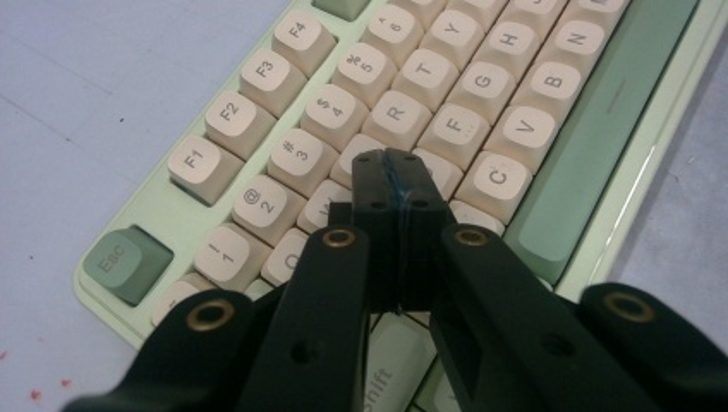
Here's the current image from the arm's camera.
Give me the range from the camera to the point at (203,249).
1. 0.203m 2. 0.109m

2

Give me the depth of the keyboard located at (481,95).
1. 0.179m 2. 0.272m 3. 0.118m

3

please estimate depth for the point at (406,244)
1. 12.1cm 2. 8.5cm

2

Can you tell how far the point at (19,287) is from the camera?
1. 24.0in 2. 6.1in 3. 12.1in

2

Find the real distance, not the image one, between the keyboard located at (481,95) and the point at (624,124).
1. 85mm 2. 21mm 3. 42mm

3

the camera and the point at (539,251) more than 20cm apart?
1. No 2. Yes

1

